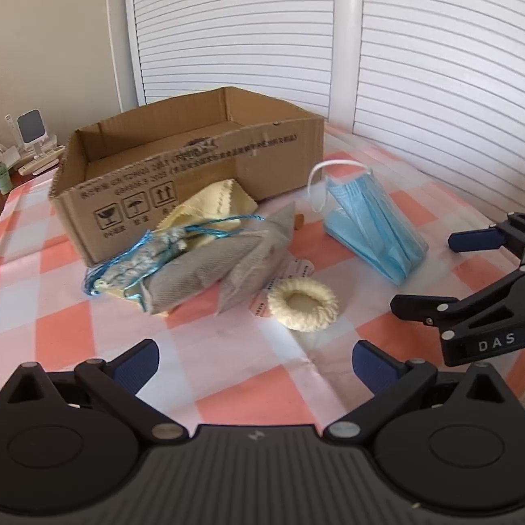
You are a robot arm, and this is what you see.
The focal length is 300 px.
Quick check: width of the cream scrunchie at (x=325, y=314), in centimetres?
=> Maybe 4.5 cm.
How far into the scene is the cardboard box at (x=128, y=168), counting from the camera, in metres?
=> It's roughly 0.200 m from the lens.
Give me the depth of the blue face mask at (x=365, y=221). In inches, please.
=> Its depth is about 7.8 in.
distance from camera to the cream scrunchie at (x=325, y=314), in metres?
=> Its depth is about 0.184 m.
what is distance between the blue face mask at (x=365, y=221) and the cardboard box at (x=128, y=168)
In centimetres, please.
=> It comes to 17.6 cm.
